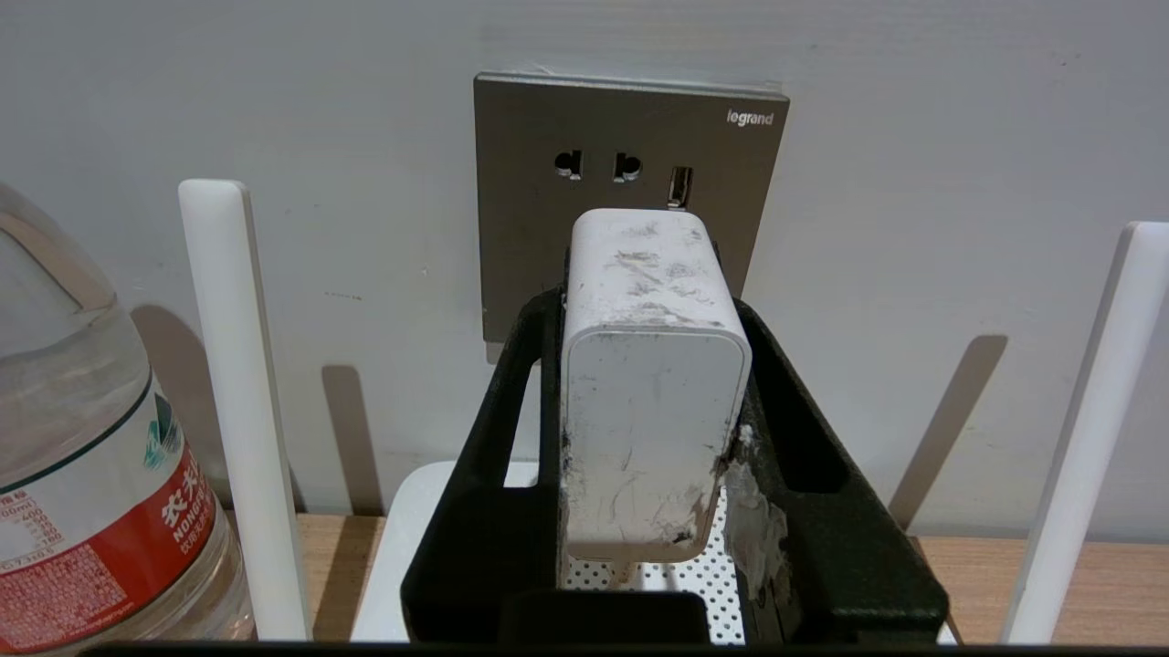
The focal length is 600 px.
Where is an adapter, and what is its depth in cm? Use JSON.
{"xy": [650, 401], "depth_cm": 10.0}
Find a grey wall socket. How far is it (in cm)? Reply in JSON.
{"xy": [630, 146], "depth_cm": 16.9}
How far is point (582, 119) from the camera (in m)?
0.165
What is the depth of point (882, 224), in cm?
19.3
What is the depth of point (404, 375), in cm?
22.8
